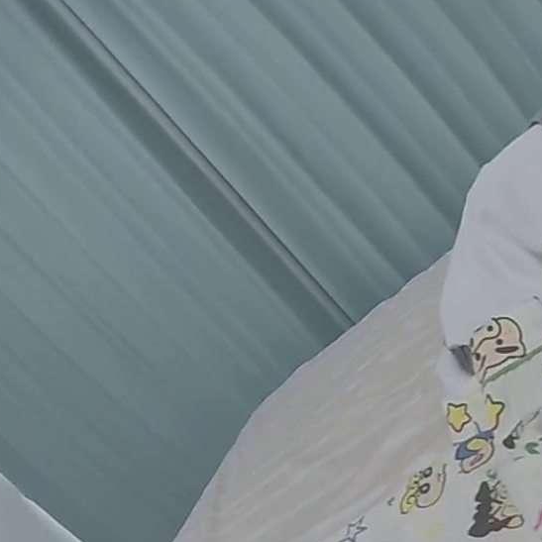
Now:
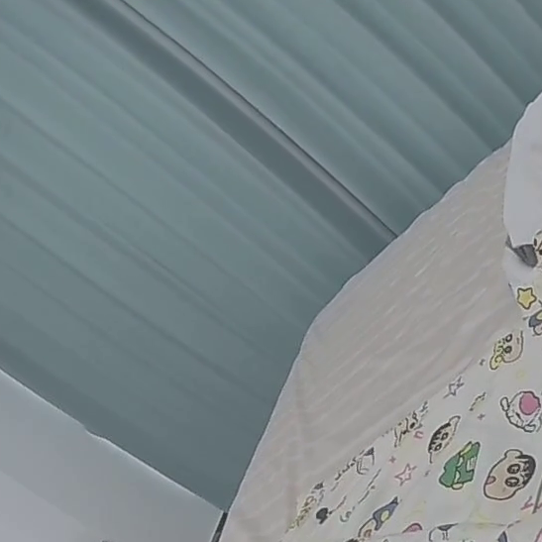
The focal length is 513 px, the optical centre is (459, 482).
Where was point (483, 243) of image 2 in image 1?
[430, 339]
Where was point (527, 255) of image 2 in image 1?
[463, 358]
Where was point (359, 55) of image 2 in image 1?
[334, 130]
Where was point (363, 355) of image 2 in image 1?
[284, 457]
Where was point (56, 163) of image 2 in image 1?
[18, 206]
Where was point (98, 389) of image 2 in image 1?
[34, 450]
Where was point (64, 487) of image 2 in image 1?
out of view
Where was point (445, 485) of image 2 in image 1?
out of view
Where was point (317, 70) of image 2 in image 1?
[289, 141]
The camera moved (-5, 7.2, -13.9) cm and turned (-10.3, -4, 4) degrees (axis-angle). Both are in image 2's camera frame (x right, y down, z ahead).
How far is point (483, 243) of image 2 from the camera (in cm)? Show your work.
In image 1: (430, 339)
Lens distortion: too large to triangulate
Depth by eye: about 80.6 cm
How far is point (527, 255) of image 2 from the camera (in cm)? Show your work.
In image 1: (463, 358)
Lens distortion: too large to triangulate
Depth by eye: about 54.5 cm
